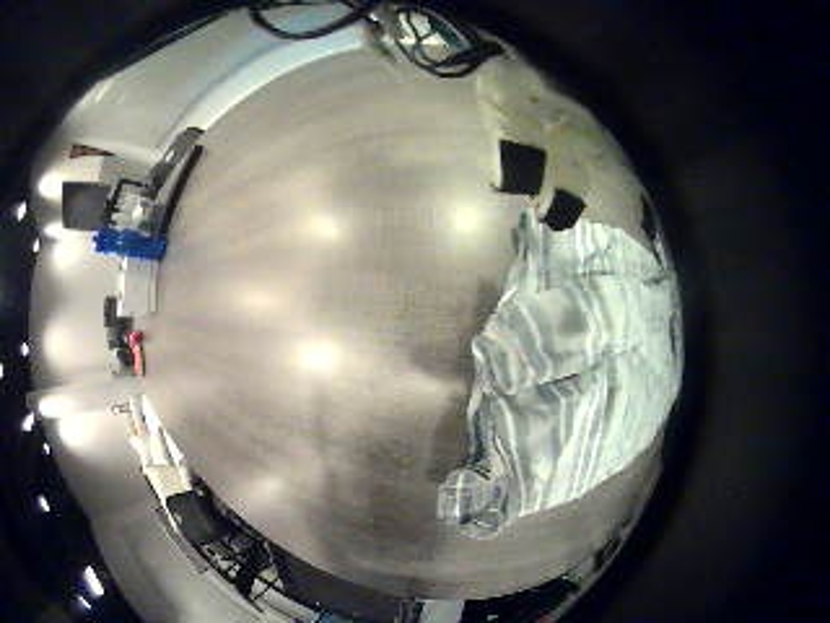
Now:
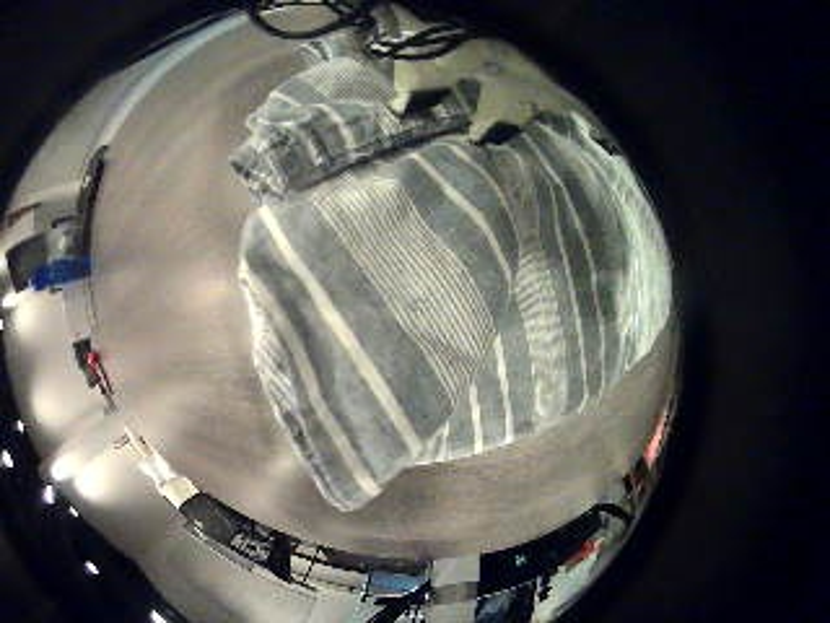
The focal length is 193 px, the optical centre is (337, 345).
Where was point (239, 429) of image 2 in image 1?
[344, 482]
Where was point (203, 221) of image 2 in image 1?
[389, 329]
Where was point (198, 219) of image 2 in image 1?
[382, 322]
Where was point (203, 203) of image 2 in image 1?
[392, 312]
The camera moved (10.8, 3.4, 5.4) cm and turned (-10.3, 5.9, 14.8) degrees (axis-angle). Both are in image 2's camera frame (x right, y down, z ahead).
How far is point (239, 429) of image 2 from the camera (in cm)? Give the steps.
Same point in image 1: (344, 482)
Lens distortion: too large to triangulate
Depth by eye ≈ 15.4 cm
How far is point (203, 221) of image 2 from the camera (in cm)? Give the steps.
Same point in image 1: (389, 329)
Lens distortion: too large to triangulate
Depth by eye ≈ 10.0 cm
